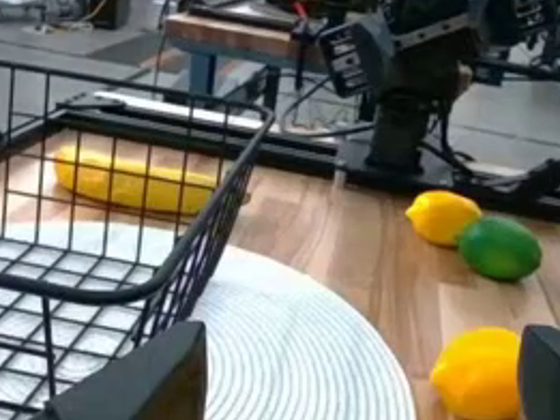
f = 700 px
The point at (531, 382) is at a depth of 9.9 cm.
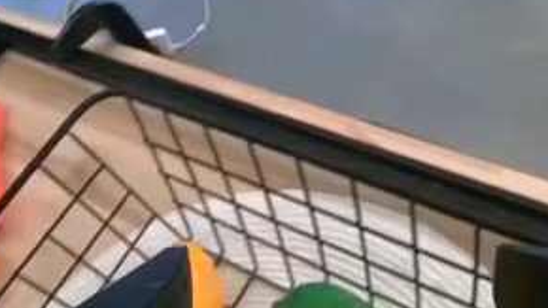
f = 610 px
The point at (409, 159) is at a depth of 39.9 cm.
